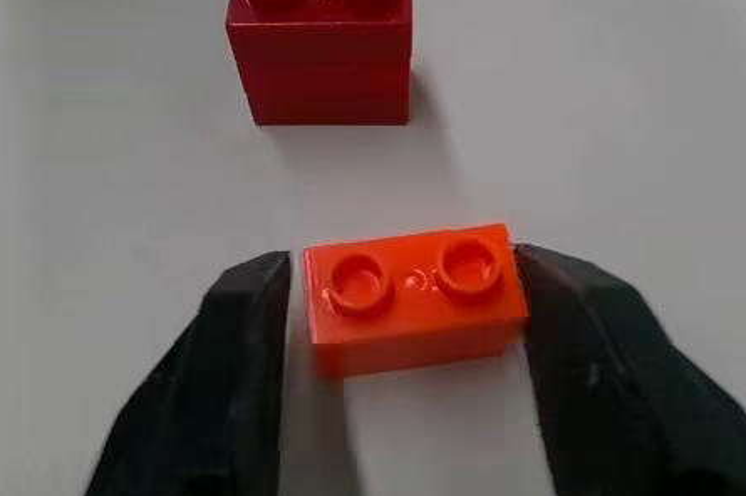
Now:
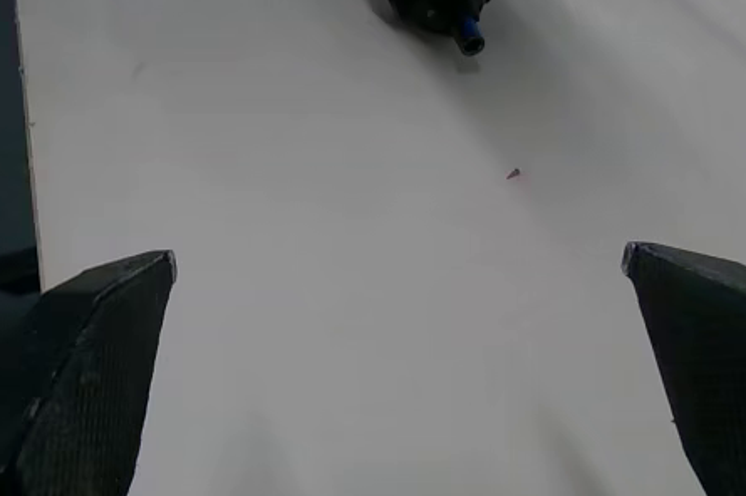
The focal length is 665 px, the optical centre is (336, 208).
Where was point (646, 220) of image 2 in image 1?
out of view
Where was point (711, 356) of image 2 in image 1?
on the gripper
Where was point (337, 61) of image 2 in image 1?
out of view
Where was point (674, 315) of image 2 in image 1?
on the gripper
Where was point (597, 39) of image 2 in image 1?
out of view
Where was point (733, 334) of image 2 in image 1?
on the gripper
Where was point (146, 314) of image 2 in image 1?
on the gripper
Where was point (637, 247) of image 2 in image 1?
on the gripper
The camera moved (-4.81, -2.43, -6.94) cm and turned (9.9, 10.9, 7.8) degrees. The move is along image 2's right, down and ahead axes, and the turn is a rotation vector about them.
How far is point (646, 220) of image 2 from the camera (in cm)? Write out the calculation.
Same point in image 1: out of view, so can't triangulate
Estimated depth: about 22.7 cm
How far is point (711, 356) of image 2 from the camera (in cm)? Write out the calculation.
Same point in image 1: it moves with the camera, so can't triangulate
Estimated depth: about 8.0 cm
